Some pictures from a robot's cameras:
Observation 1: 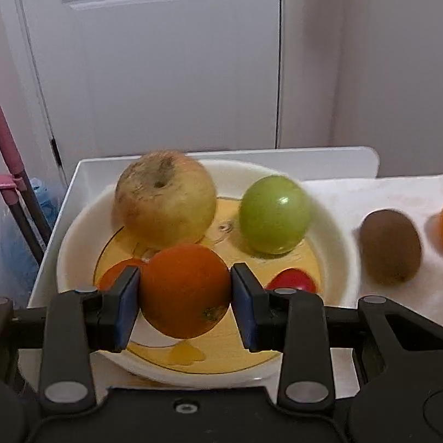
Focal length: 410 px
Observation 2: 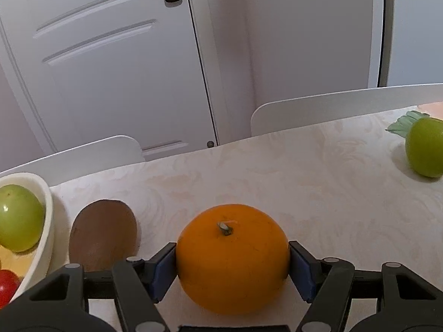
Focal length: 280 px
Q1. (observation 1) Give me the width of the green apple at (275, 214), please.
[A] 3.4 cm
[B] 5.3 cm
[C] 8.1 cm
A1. B

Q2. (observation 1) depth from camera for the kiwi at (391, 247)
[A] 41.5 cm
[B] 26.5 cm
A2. B

